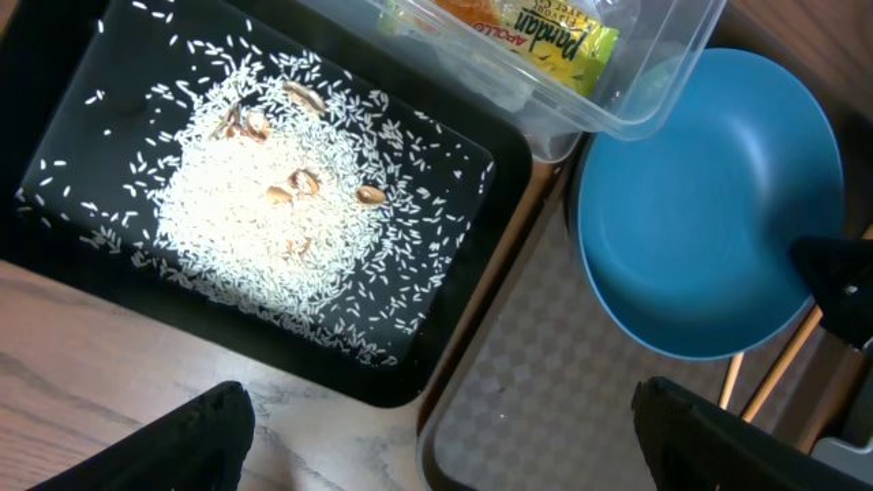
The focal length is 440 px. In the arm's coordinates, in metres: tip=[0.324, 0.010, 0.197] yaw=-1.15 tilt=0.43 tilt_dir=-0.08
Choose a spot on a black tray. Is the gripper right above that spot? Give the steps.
Black tray: pixel (52, 27)
Spot straight below the gripper: (370, 272)
Gap right in the image ≈ -0.168 m
Gap up in the image ≈ 0.136 m
Image right, in the arm's axes = (cos(yaw), sin(yaw)) = (cos(-1.15), sin(-1.15)) = (0.408, -0.913)
Image up, in the arm's axes = (-sin(yaw), cos(yaw)) = (0.913, 0.408)
Move = gap right × image right + gap up × image up = -0.168 × (0.408, -0.913) + 0.136 × (0.913, 0.408) = (0.056, 0.209) m
New position = tip + move = (0.324, 0.010) + (0.056, 0.209) = (0.380, 0.219) m
Distance to move = √(0.056² + 0.209²) = 0.216 m
Lined up (within 0.02 m)? 0.216 ≥ 0.02, so no
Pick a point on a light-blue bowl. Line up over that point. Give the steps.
Light-blue bowl: pixel (699, 198)
Spot straight below the gripper: (370, 272)
Gap right in the image ≈ 0.246 m
Gap up in the image ≈ 0.053 m
Image right, in the arm's axes = (cos(yaw), sin(yaw)) = (cos(-1.15), sin(-1.15)) = (0.408, -0.913)
Image up, in the arm's axes = (-sin(yaw), cos(yaw)) = (0.913, 0.408)
Move = gap right × image right + gap up × image up = 0.246 × (0.408, -0.913) + 0.053 × (0.913, 0.408) = (0.149, -0.203) m
New position = tip + move = (0.324, 0.010) + (0.149, -0.203) = (0.473, -0.193) m
Distance to move = √(0.149² + (-0.203)²) = 0.252 m
Lined up to begin with (within 0.02 m)? 0.252 ≥ 0.02, so no
